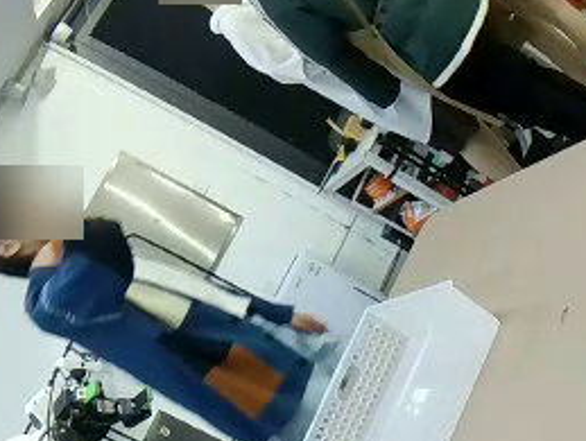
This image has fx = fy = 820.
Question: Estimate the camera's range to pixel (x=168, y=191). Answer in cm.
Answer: Pixel (x=168, y=191) appears at a camera distance of 451.5 centimeters.

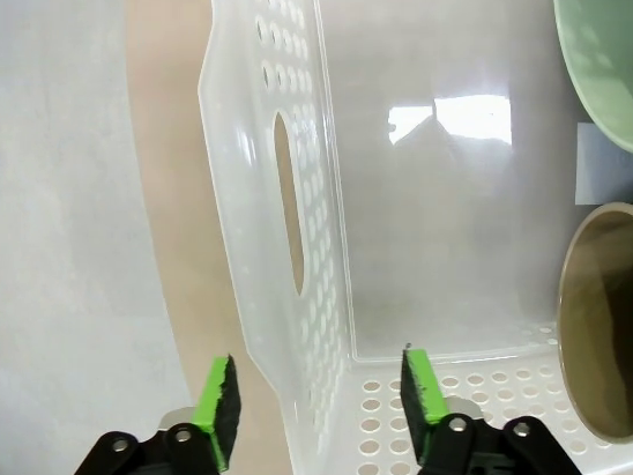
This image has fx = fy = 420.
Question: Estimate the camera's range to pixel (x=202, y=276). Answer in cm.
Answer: Pixel (x=202, y=276) appears at a camera distance of 19.1 centimeters.

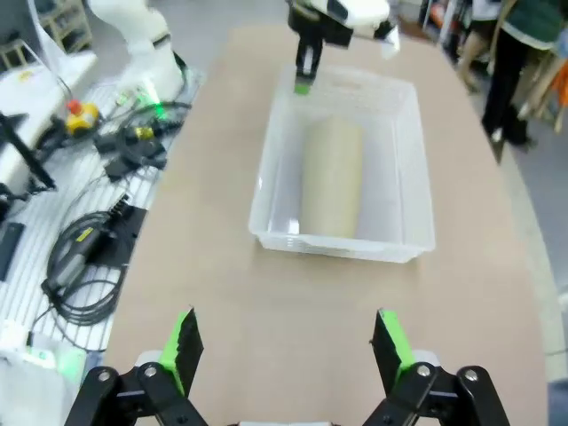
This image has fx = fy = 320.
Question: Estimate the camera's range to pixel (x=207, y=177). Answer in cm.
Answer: Pixel (x=207, y=177) appears at a camera distance of 48.1 centimeters.

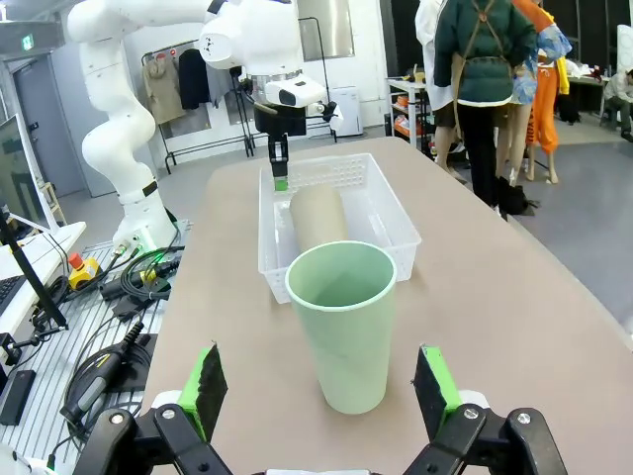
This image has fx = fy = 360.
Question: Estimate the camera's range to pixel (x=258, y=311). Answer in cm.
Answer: Pixel (x=258, y=311) appears at a camera distance of 49.2 centimeters.

